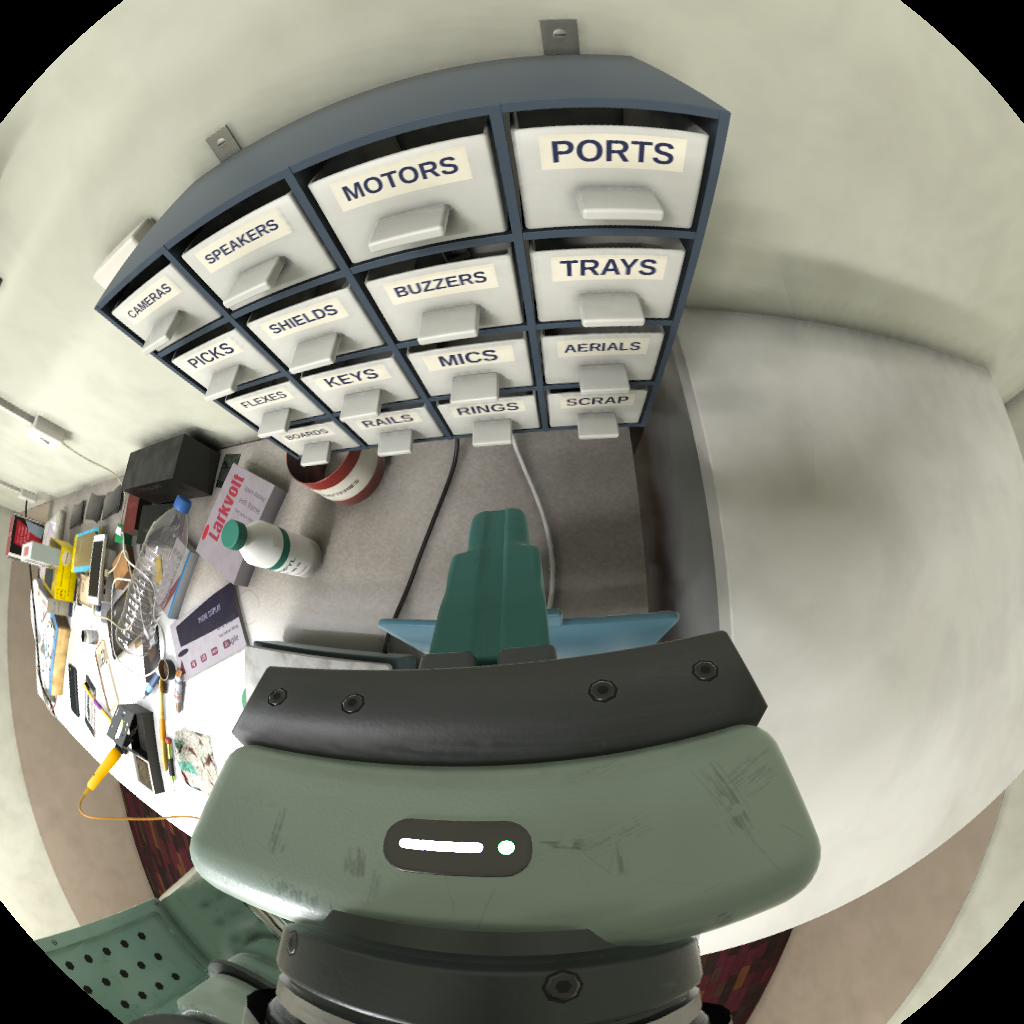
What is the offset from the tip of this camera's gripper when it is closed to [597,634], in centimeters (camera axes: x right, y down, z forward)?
(4.9, 5.4, 4.5)

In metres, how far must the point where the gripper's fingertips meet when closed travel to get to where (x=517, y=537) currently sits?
0.03

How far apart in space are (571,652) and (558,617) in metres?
0.09

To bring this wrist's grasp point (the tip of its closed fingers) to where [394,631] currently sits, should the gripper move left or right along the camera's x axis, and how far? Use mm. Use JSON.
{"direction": "left", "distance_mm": 63}

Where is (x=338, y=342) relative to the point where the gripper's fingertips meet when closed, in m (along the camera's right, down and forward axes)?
(-0.085, -0.098, 0.018)

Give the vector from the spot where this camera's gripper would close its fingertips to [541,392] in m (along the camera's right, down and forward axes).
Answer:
(0.022, -0.087, 0.082)

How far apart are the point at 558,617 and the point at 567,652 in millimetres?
90

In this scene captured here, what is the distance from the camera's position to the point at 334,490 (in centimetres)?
40.8

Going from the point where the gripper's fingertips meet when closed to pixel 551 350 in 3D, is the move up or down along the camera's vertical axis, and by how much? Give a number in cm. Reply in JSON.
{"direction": "up", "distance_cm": 9.9}

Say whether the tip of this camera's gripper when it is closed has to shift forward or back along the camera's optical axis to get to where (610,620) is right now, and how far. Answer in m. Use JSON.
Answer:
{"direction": "forward", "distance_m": 0.025}

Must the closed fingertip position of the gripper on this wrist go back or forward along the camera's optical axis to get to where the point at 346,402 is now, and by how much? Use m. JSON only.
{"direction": "forward", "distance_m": 0.071}

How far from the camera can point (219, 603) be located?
1.461 feet

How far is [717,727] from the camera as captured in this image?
4.7 centimetres

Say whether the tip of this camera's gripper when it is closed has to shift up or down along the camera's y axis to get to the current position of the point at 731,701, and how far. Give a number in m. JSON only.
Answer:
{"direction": "down", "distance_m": 0.018}

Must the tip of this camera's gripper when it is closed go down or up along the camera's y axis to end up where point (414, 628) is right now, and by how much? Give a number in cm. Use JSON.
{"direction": "down", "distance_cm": 5.0}

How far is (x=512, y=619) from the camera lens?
8.9 cm

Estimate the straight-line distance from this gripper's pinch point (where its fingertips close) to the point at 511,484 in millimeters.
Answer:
290

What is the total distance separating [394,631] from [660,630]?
148 millimetres

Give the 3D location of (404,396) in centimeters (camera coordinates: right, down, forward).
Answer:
(-6.9, -7.4, 23.6)

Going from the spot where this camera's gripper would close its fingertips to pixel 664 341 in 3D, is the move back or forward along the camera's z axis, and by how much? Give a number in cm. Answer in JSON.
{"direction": "forward", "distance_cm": 3.4}
